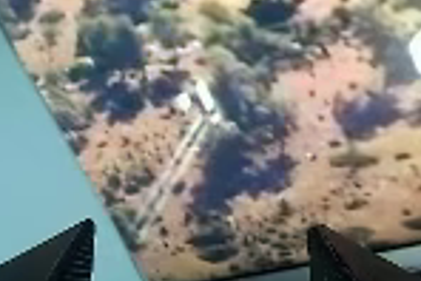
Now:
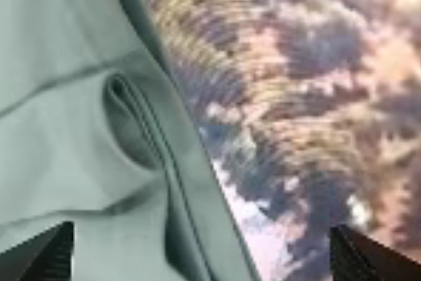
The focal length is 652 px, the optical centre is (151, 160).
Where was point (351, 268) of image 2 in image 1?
on the gripper
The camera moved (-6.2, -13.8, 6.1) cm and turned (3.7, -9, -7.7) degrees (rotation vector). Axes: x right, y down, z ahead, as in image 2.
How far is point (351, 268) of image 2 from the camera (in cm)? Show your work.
Same point in image 1: it moves with the camera, so can't triangulate
Depth by eye ≈ 15.6 cm
